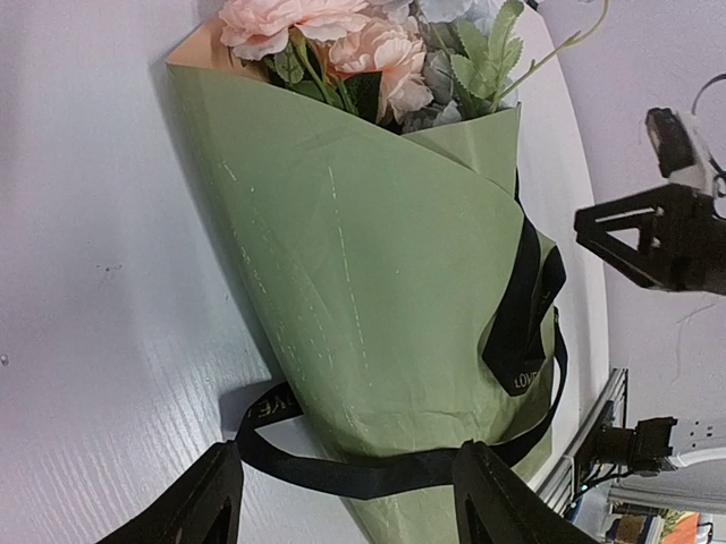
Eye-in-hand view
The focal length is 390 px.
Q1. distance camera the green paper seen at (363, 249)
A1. 17.3 cm

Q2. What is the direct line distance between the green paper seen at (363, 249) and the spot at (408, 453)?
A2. 12.1 cm

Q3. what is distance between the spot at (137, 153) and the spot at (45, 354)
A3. 9.8 cm

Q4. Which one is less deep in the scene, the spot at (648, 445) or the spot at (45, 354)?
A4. the spot at (45, 354)

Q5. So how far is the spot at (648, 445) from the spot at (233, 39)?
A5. 66.8 cm

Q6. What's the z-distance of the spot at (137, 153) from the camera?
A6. 15.4 cm

